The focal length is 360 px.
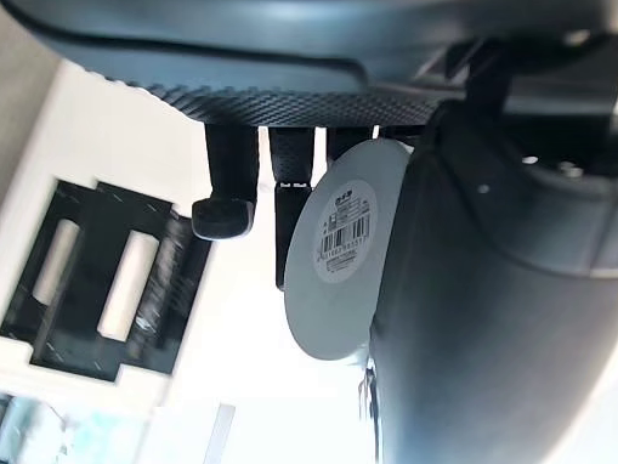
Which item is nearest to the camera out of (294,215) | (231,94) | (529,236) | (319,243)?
(529,236)

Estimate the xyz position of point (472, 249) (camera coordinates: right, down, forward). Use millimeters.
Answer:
(22, 2, 48)

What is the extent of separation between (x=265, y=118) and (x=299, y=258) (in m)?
0.045

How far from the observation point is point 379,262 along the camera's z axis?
8.3 centimetres

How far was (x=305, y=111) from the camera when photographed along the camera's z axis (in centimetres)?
8.7

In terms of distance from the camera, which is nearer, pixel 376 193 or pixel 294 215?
pixel 376 193

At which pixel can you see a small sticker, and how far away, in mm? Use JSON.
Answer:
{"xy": [347, 241], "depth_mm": 98}

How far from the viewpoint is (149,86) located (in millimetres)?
62

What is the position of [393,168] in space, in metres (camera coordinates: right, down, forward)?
(0.021, -0.016, 0.089)

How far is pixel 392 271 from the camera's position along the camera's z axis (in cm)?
6.4

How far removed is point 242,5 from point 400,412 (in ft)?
0.218

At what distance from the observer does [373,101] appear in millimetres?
76

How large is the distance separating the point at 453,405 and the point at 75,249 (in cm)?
121.3

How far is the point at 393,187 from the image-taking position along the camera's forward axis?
8.6 centimetres

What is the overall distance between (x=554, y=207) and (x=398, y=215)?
0.025 meters

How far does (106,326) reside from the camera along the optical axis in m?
1.036

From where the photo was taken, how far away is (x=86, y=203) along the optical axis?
3.537ft

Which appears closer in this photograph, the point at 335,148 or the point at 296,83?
the point at 296,83
